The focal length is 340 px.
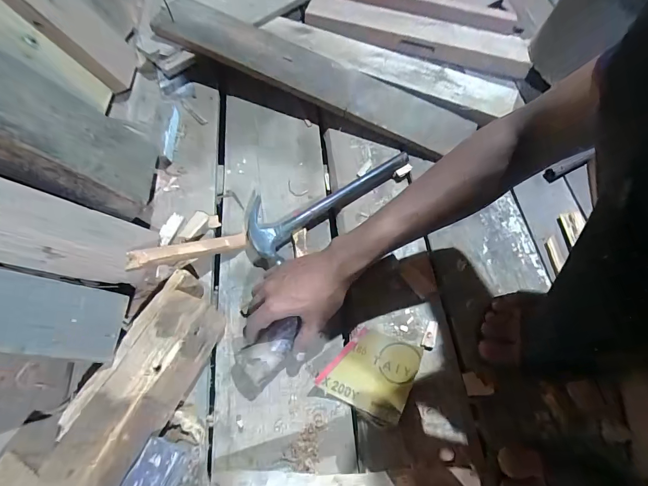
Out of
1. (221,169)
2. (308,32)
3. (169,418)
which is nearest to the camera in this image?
(169,418)

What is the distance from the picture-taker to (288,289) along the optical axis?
1.336 feet

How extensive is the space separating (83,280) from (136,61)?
0.51m

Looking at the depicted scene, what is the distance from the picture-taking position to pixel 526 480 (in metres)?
0.38

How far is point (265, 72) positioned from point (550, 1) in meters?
0.80

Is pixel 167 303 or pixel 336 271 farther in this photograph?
pixel 167 303

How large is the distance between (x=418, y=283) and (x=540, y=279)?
0.20 metres

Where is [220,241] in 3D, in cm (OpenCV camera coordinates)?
(-15.7, -0.2, 51.5)

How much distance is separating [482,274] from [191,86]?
0.65 m

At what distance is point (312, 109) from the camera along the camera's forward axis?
0.65 meters

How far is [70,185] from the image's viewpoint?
0.44 m

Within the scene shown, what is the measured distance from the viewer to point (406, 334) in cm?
48.8

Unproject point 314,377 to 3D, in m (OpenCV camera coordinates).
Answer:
(-0.012, 0.183, 0.461)

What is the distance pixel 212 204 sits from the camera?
583mm

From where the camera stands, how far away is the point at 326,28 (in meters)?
0.72

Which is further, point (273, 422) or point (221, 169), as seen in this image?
point (221, 169)

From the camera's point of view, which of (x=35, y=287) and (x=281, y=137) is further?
(x=281, y=137)

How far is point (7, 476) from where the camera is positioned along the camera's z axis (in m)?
0.35

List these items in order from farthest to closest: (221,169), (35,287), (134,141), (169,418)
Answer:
(221,169)
(134,141)
(169,418)
(35,287)

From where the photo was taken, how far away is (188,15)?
67.1 cm

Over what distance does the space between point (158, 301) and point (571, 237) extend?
637 millimetres

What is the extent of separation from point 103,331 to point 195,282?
12.4cm

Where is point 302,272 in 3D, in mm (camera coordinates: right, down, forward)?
(-26, 36, 414)
